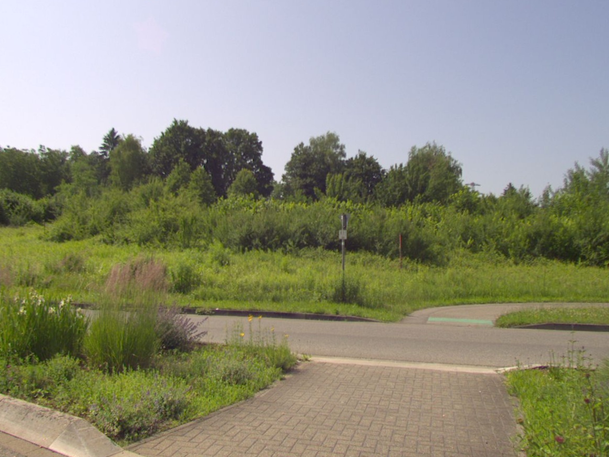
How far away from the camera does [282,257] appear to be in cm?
2361

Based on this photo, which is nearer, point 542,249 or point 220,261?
point 220,261

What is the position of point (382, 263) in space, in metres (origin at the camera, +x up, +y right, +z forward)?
(-1.53, 3.53, 24.05)

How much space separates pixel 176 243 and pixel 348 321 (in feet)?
64.4

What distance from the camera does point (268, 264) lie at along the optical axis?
21638 mm

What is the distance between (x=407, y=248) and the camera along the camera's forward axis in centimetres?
2511

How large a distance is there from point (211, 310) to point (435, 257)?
15883 millimetres

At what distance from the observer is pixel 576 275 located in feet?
76.3

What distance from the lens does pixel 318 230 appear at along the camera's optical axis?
26.0 meters

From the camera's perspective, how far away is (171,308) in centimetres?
747

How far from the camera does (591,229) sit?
26029mm

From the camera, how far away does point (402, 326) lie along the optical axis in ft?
37.6

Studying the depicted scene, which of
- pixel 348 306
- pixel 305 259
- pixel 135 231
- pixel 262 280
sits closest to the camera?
pixel 348 306

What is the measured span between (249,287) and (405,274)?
30.7 feet

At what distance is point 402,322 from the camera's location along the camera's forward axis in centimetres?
1251

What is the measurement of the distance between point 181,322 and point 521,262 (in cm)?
2220

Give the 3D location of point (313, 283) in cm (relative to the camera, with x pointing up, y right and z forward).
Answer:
(-161, 25, 1579)

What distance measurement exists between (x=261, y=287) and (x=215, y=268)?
388cm

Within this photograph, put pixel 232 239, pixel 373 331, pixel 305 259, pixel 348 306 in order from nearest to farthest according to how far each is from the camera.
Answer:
pixel 373 331 → pixel 348 306 → pixel 305 259 → pixel 232 239

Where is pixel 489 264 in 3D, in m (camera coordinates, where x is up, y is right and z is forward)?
(-1.70, 8.82, 25.55)

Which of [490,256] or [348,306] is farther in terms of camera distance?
[490,256]

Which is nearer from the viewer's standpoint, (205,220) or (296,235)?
(296,235)

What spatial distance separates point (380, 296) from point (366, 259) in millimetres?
9269
